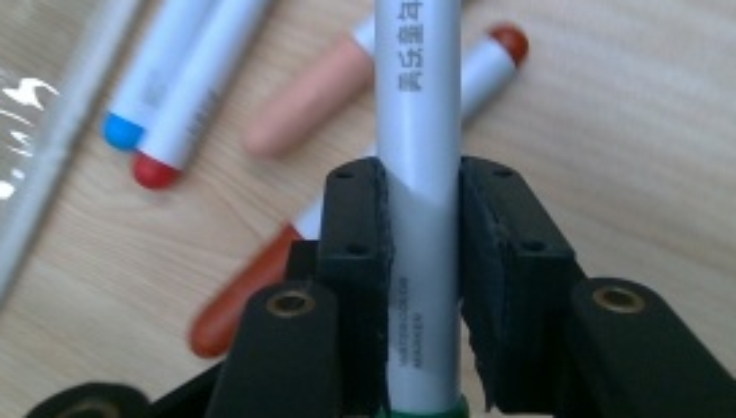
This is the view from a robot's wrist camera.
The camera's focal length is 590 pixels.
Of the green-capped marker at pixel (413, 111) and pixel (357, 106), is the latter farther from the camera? Yes
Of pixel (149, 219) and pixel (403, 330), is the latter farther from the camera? No
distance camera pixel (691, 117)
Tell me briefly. Somewhere near 17.7 cm.
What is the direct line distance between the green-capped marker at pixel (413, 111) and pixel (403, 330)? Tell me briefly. Roughly 3.6 cm in a straight line.
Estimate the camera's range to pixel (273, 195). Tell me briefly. Roughly 18.9 cm.
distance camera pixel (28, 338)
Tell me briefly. 19.4 cm or so.
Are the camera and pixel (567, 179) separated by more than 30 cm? No
